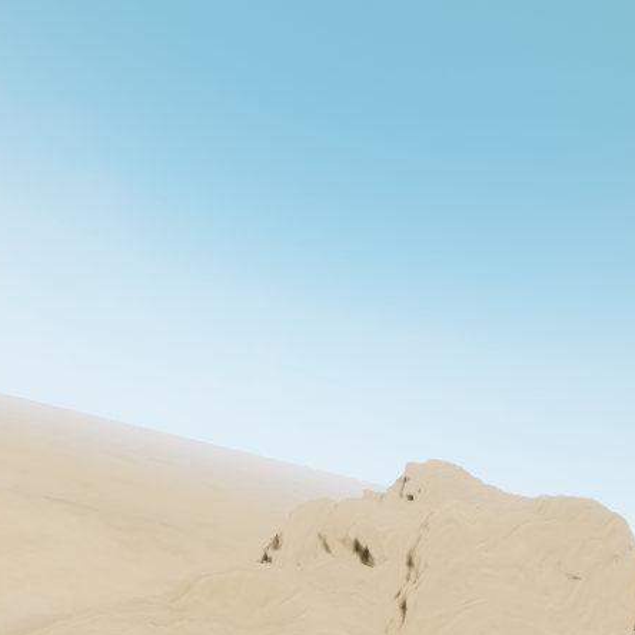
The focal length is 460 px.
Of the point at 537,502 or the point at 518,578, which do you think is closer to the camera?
the point at 518,578

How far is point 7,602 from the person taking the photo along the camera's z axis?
4303 cm

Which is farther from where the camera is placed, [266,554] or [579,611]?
[266,554]

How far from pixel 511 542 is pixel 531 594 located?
4.80m

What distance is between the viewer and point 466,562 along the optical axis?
136 ft

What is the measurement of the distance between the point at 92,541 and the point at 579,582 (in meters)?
60.2

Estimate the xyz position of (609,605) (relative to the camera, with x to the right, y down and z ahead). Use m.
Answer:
(26.47, 26.48, 39.50)

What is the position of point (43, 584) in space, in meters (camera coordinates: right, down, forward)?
(-30.97, 30.51, 47.65)

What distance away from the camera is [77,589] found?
162 ft

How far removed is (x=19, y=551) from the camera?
50.9 metres

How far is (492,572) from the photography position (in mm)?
40925

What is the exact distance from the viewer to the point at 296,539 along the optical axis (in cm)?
5194

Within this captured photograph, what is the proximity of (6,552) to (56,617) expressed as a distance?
11.7 metres

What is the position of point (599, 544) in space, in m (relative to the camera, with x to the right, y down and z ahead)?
(28.09, 23.03, 44.10)

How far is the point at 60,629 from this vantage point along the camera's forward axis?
28923mm

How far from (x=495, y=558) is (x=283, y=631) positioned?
22.4m

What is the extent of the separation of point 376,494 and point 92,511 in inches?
1895

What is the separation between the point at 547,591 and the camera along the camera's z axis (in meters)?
41.4

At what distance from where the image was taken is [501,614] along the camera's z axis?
35.9m

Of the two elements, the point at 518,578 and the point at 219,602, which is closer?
the point at 219,602

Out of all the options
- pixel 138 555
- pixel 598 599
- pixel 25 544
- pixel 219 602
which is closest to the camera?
pixel 219 602

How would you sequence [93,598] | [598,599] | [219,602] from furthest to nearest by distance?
[93,598] > [598,599] > [219,602]

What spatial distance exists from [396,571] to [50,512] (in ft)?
167
